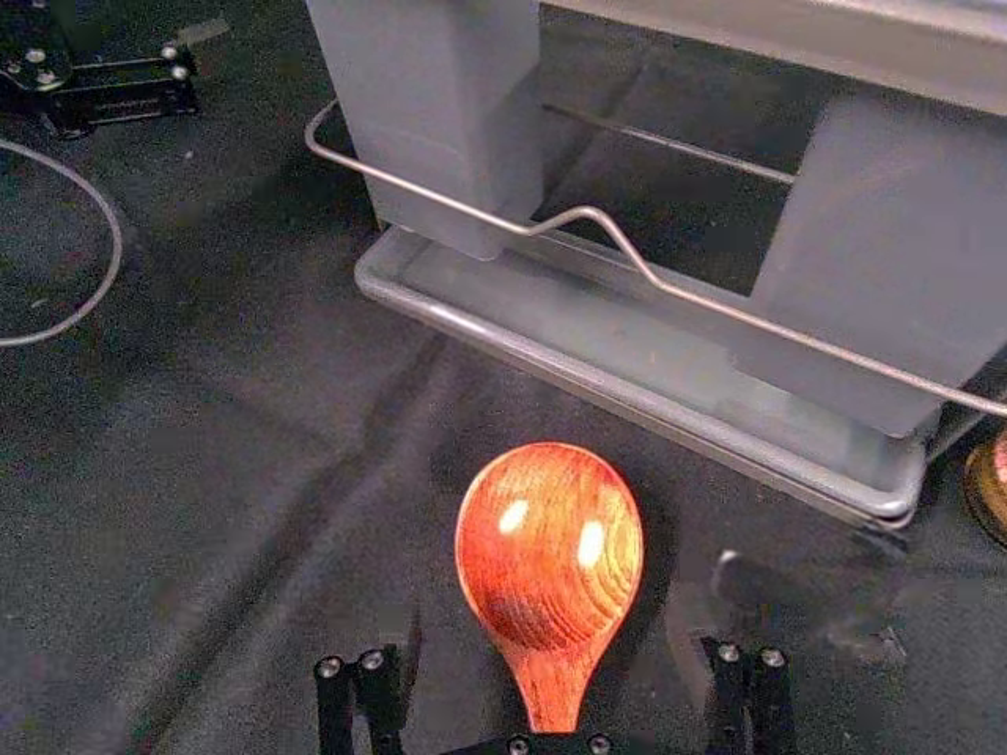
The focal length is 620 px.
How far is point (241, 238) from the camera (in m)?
0.310
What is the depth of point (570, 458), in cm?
20.7
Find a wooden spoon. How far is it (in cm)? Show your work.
Location: (551, 534)
Opposite edges: (504, 456), (602, 655)
Apparent size = √((602 - 504)² + (655 - 456)²) = 222 px
True size ≈ 6.8 cm
Distance from the camera = focal length × true size / apparent size = 620 × 6.8 / 222 = 19.0 cm
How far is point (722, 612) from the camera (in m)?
0.207
